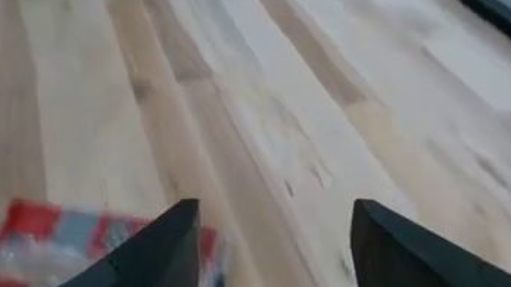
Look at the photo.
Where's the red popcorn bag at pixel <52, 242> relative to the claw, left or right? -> Left
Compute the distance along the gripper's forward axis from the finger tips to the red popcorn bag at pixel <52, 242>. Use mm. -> Roughly 189 millimeters
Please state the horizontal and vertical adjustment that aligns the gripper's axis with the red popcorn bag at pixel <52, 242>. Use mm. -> Left 137 millimeters; down 128 millimeters
